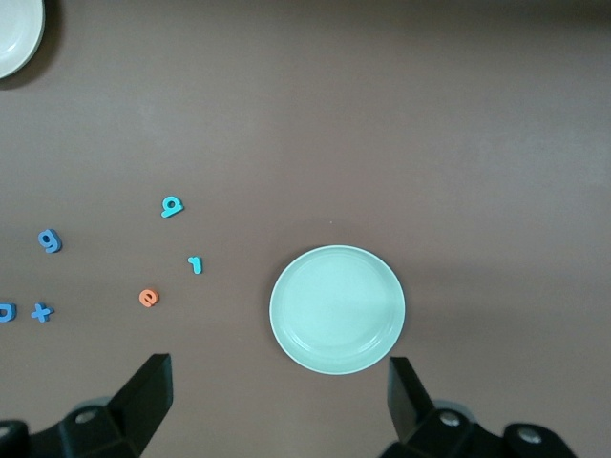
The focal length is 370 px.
gripper advance needed to reach the blue plate at (338, 300):
0.386 metres
the blue plate at (338, 300) sideways distance from gripper:
0.061 metres right
